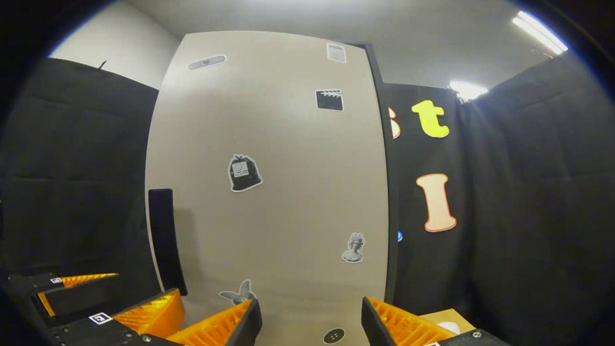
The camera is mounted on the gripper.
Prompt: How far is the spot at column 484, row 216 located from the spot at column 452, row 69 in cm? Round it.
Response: 116 cm

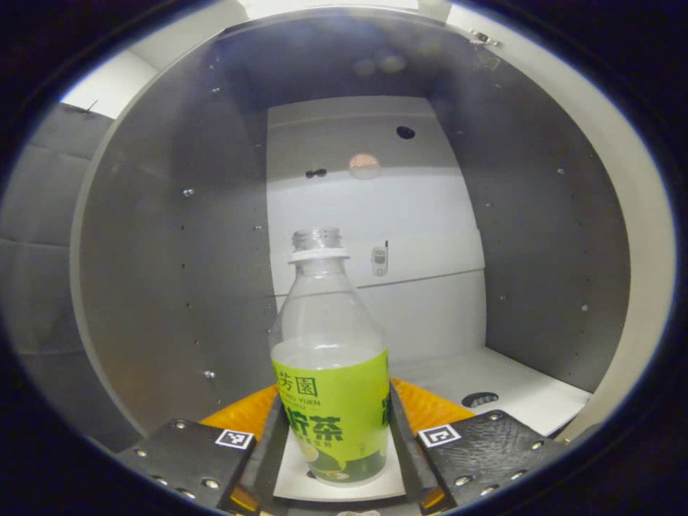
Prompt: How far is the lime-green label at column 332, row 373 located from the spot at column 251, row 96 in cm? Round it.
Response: 49 cm

